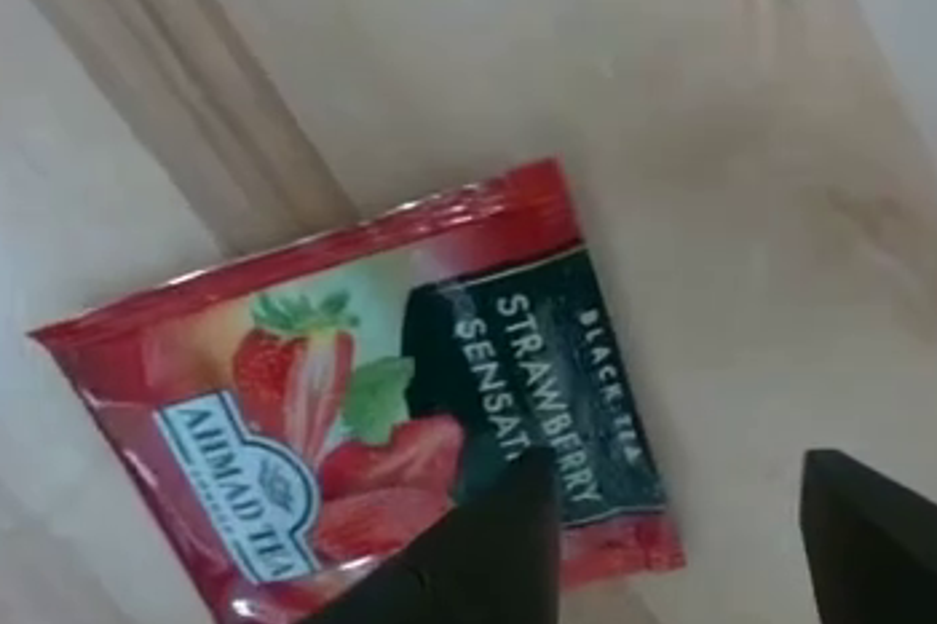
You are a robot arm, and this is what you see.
[INFO] tool tip to the red strawberry sachet along axis: 1.7 cm
[INFO] sideways and up-down gripper shift to the red strawberry sachet: 5.1 cm to the left, then 0.5 cm up
